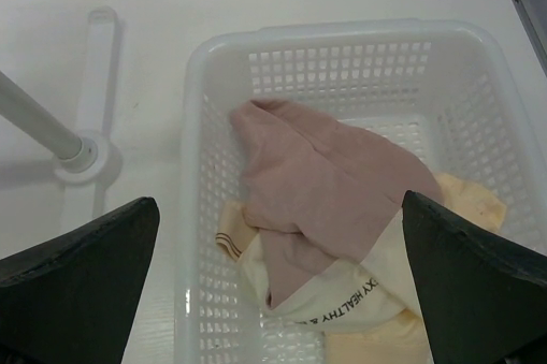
Operator: How big is the sideways gap from the hand to the cream brief at column 372, row 357, and which way? [cm]
Robot: right: 7
Operator: what sideways move puts the gripper in line with the dusty pink brief at column 313, row 179? [cm]
Robot: right: 2
Operator: how far do I still have to push forward to be even with the dusty pink brief at column 313, row 179
[cm] Leave out the unit.
Robot: 14
Operator: Depth estimate for the cream brief at column 372, row 357, please. [cm] Leave out the unit.
Robot: 32
